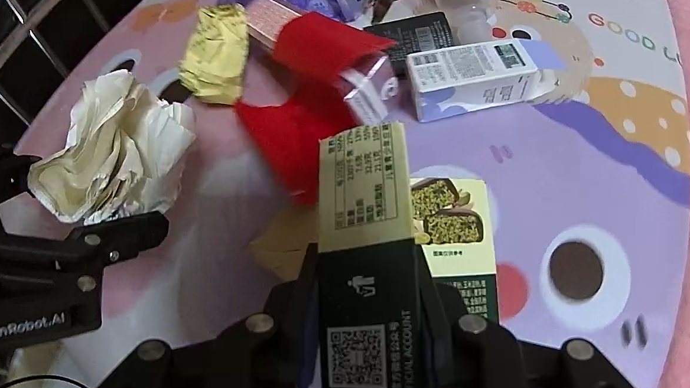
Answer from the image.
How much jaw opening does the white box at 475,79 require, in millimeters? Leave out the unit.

46

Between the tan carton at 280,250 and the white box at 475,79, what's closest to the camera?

tan carton

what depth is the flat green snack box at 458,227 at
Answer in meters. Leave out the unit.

0.154

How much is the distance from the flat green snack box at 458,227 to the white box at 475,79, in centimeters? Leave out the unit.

10.8

